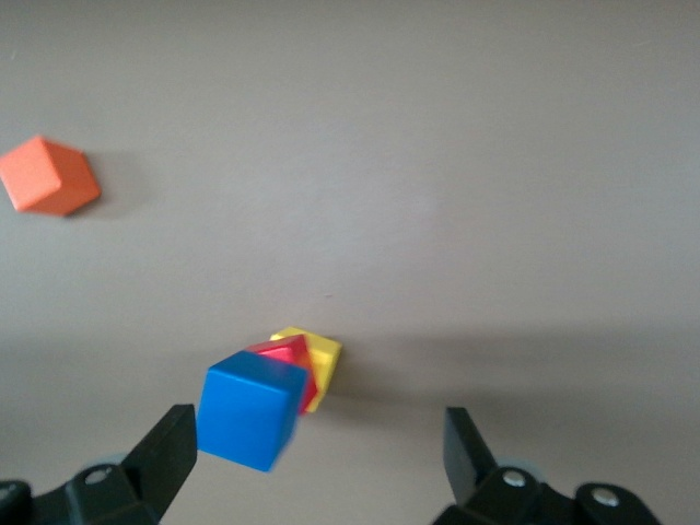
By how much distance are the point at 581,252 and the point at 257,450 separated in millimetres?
298

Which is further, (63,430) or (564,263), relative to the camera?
(63,430)

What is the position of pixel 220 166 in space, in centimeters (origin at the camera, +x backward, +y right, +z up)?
(-39.6, -12.4, 9.1)

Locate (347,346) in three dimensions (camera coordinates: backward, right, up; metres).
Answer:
(-0.383, -0.005, -0.074)

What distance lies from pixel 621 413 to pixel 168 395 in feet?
1.337

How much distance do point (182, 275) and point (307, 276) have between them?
0.403 feet

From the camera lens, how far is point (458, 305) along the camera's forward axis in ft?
1.215

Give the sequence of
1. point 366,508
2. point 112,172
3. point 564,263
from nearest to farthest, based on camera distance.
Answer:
point 564,263
point 366,508
point 112,172

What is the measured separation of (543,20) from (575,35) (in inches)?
1.20

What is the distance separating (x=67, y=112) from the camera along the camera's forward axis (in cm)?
41.7

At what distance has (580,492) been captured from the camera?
0.099 meters

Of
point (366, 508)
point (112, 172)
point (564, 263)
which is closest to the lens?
point (564, 263)

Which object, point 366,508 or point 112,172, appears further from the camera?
point 112,172

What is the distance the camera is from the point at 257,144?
391mm

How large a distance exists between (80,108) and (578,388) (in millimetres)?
533

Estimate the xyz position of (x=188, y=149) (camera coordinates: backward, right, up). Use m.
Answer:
(-0.400, -0.156, 0.109)

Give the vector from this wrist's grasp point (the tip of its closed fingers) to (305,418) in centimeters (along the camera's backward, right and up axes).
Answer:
(-22.5, -3.3, -8.2)

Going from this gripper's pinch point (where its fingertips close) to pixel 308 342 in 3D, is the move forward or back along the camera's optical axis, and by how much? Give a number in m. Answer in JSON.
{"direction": "forward", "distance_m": 0.200}

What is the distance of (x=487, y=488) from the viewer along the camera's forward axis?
0.102 meters

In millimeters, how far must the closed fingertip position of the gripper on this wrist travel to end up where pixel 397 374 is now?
223

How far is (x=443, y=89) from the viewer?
0.369 meters

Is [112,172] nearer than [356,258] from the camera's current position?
No

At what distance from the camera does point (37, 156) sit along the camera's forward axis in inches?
14.32

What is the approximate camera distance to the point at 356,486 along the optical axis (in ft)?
1.259

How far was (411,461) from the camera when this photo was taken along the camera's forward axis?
37.7cm

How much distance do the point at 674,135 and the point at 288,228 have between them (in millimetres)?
335

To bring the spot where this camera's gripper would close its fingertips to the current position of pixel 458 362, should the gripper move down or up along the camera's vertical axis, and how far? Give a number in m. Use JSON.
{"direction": "down", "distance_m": 0.027}
